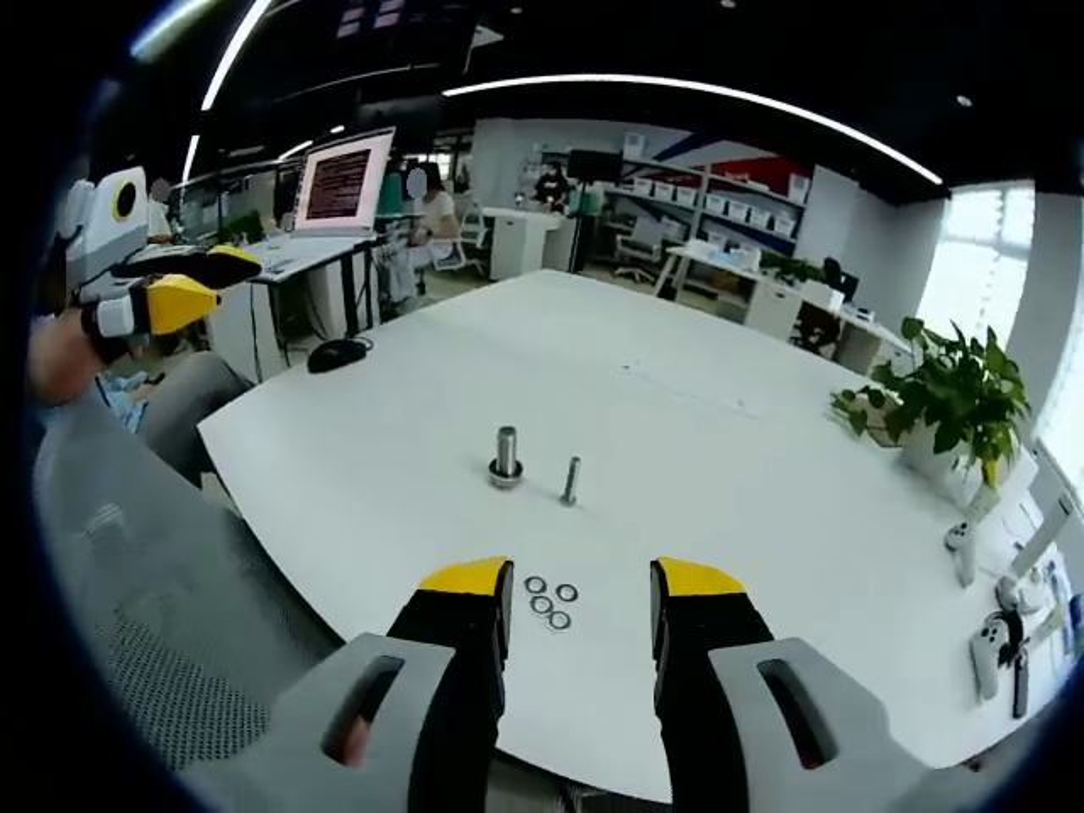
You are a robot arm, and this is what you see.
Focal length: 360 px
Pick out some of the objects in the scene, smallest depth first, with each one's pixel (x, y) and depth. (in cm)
1. large silver bolt: [505, 470]; 35.9 cm
2. black computer mouse: [332, 354]; 50.6 cm
3. white storage box: [798, 188]; 390.9 cm
4. white storage box: [783, 224]; 425.3 cm
5. white storage box: [634, 144]; 467.6 cm

